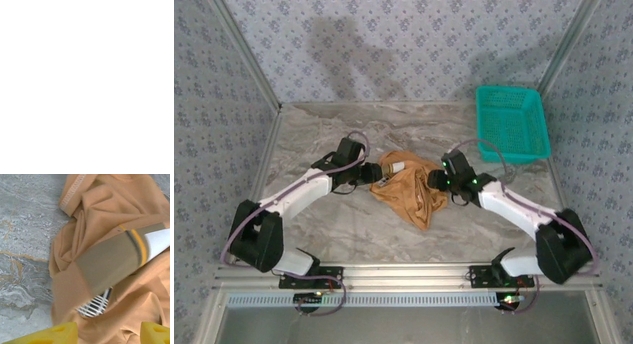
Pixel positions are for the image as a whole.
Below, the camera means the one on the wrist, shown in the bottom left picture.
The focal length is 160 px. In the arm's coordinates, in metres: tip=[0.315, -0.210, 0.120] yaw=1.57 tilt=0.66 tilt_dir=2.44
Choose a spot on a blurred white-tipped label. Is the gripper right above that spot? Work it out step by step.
Blurred white-tipped label: pixel (159, 240)
Spot straight below the gripper: (80, 312)
Error right in the image ≈ 0.065 m
Error up in the image ≈ 0.065 m
Image right, in the arm's axes = (cos(yaw), sin(yaw)) = (cos(1.57), sin(1.57)) = (0.001, 1.000)
Image up, in the arm's axes = (-sin(yaw), cos(yaw)) = (-1.000, 0.001)
Move = error right × image right + error up × image up = 0.065 × (0.001, 1.000) + 0.065 × (-1.000, 0.001) = (-0.065, 0.065) m
Target = tip + move = (0.315, -0.210) + (-0.065, 0.065) = (0.250, -0.145) m
Distance to move = √((-0.065)² + 0.065²) = 0.092 m
Lined up (within 0.02 m)? 0.092 ≥ 0.02, so no
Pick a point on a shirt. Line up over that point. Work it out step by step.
Shirt: pixel (145, 283)
Spot straight below the gripper: (80, 312)
Error right in the image ≈ 0.072 m
Error up in the image ≈ 0.025 m
Image right, in the arm's axes = (cos(yaw), sin(yaw)) = (cos(1.57), sin(1.57)) = (0.001, 1.000)
Image up, in the arm's axes = (-sin(yaw), cos(yaw)) = (-1.000, 0.001)
Move = error right × image right + error up × image up = 0.072 × (0.001, 1.000) + 0.025 × (-1.000, 0.001) = (-0.025, 0.072) m
Target = tip + move = (0.315, -0.210) + (-0.025, 0.072) = (0.290, -0.138) m
Distance to move = √((-0.025)² + 0.072²) = 0.076 m
Lined up before the move (within 0.02 m)? 0.076 ≥ 0.02, so no
